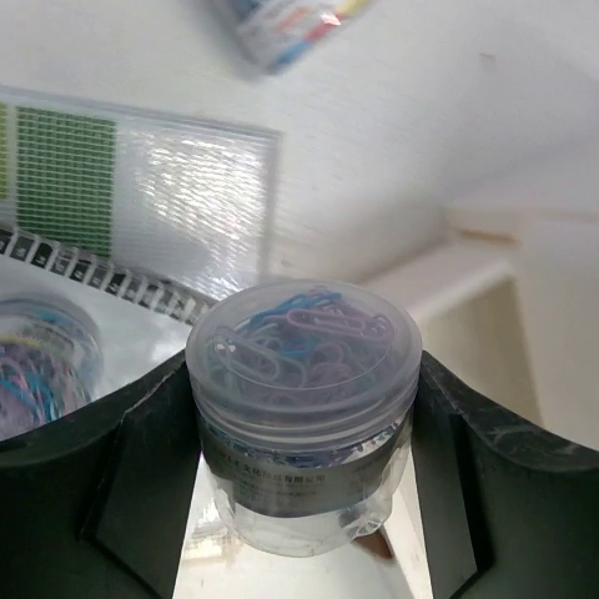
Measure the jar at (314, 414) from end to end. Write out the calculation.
Actual size ≈ 7.4 cm
Edge pixels: (291, 281), (338, 545)
Size in the image = √((338 - 291)² + (545 - 281)²) = 268 px
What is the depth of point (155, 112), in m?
0.222
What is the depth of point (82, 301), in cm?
21.9
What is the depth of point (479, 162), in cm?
29.1
